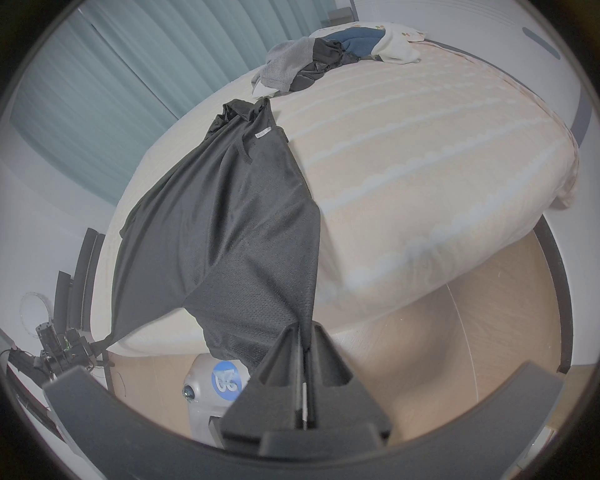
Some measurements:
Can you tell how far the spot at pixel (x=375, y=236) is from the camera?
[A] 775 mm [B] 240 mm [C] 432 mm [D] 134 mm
D
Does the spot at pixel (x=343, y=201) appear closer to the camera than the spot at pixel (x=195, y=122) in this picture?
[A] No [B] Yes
B
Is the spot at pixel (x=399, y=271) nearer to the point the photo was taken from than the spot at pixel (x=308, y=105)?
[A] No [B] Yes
B
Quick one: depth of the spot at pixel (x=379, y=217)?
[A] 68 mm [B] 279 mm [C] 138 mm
C
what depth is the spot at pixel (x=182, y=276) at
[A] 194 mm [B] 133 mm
A
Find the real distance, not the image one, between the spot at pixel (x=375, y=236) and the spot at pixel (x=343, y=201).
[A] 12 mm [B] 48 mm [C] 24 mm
B
